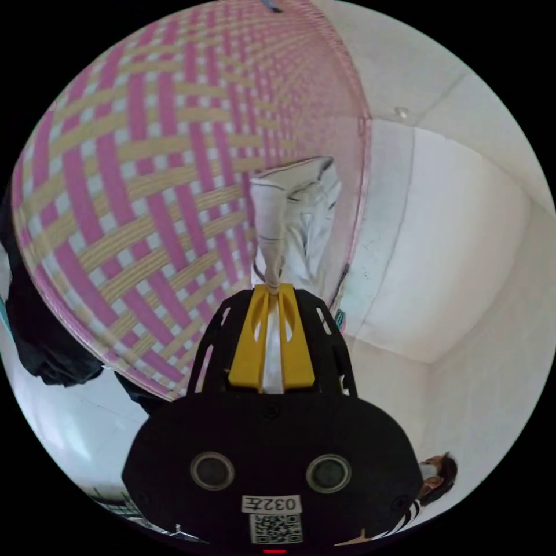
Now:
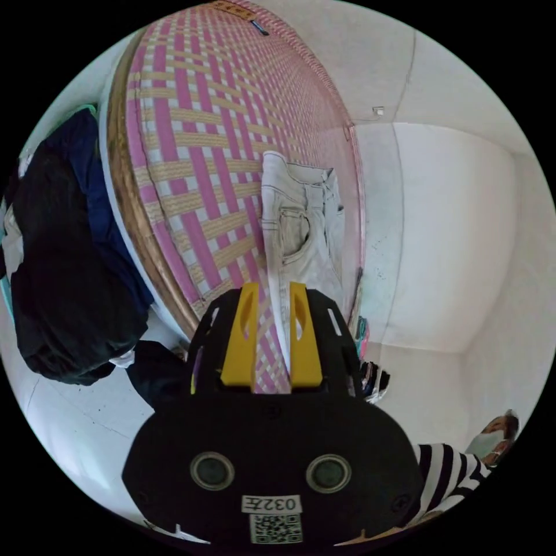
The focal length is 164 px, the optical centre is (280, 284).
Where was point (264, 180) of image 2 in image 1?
moved
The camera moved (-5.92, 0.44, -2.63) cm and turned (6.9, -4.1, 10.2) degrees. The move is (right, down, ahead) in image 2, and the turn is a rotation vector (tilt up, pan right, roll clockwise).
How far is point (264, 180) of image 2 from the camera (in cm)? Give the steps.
In image 1: it moved, so can't triangulate
Estimated depth ~ 18.6 cm
